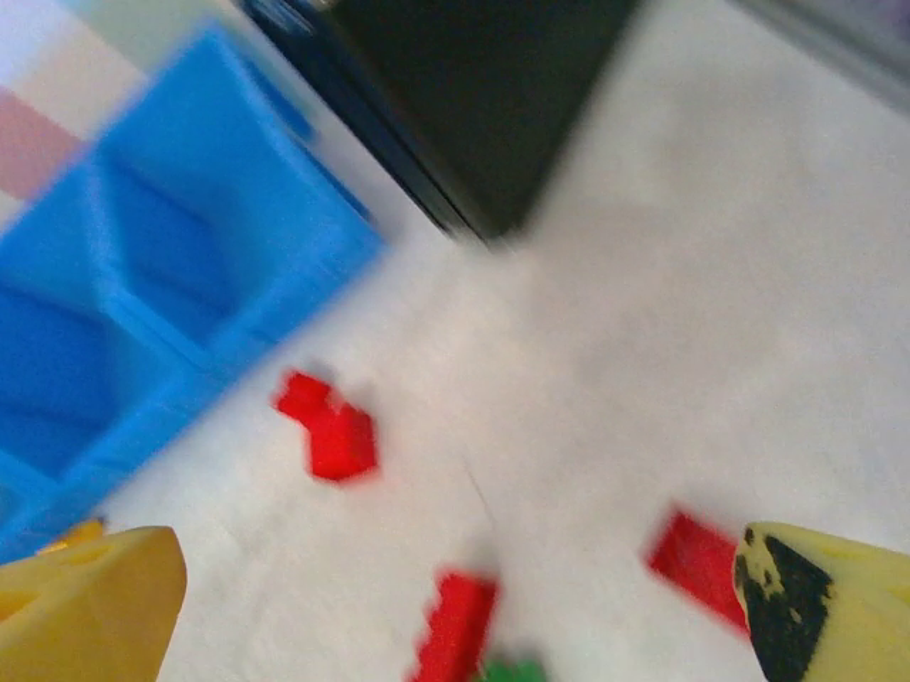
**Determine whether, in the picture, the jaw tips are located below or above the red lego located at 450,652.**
Above

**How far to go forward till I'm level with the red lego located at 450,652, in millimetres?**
Approximately 100 mm

